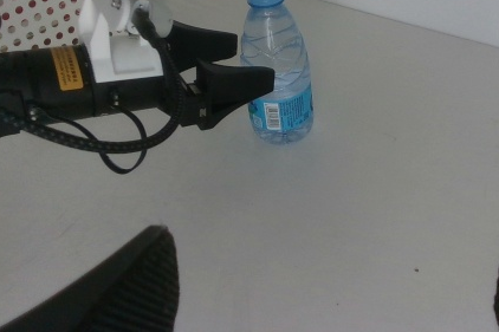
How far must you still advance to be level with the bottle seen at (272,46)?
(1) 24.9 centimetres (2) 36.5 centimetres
2
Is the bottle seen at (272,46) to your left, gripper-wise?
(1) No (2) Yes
2
